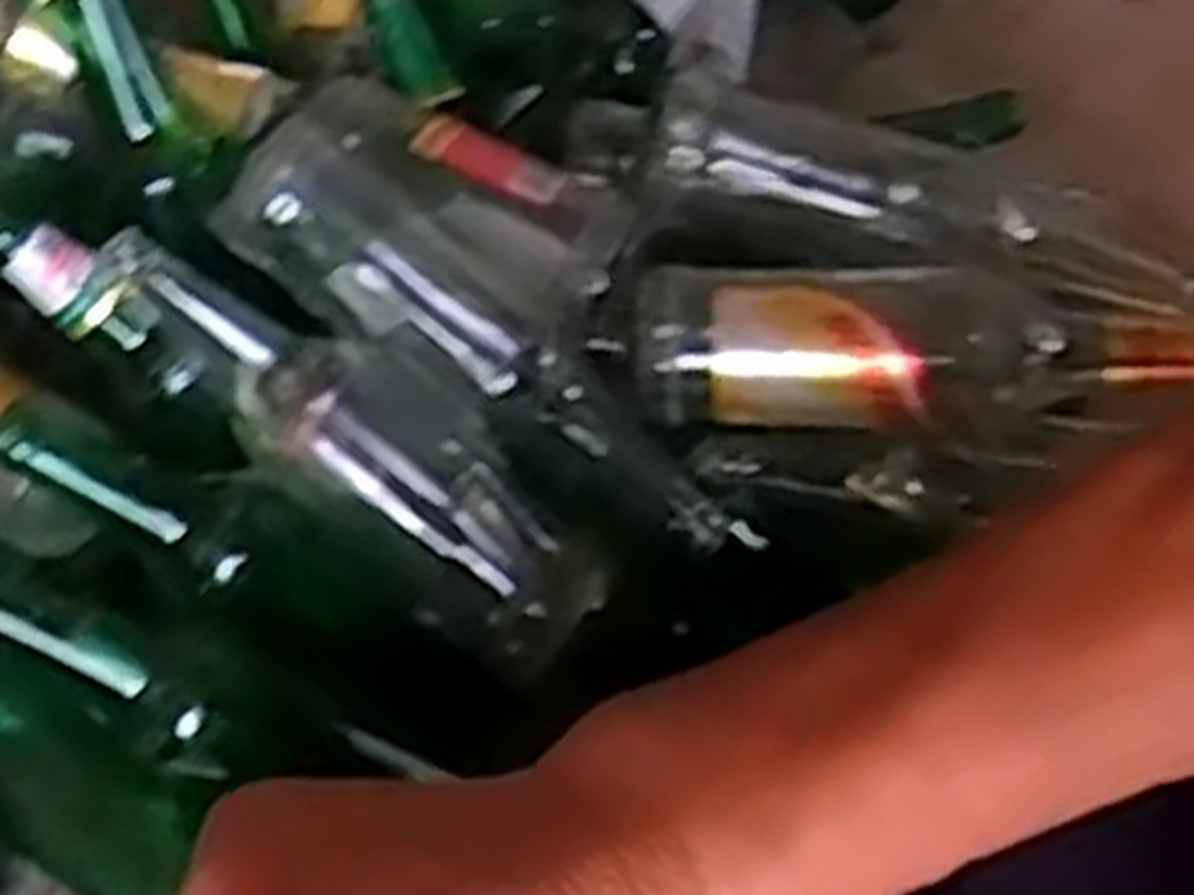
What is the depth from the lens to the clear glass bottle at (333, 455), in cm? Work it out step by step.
Edge pixels: (136, 232), (558, 661)
Real size parallel to the image plane ≈ 26.6 cm
Size in pixels = √((558 - 136)² + (661 - 232)²) = 602 px
Focal length ≈ 1680 px
Distance = focal length × real size / size in pixels = 1680 × 26.6 / 602 = 74.2 cm
